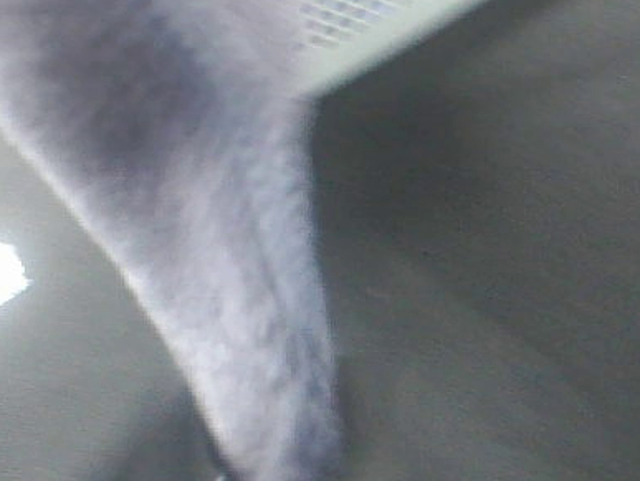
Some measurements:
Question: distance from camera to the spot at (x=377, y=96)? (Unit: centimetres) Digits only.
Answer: 46.9

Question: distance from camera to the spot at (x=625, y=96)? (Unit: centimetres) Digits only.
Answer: 42.0

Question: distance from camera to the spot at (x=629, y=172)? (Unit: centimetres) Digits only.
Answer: 38.6

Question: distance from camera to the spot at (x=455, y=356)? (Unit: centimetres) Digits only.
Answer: 34.2

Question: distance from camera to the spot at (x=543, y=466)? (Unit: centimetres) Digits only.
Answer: 30.3

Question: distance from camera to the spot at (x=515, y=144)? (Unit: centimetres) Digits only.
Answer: 41.7

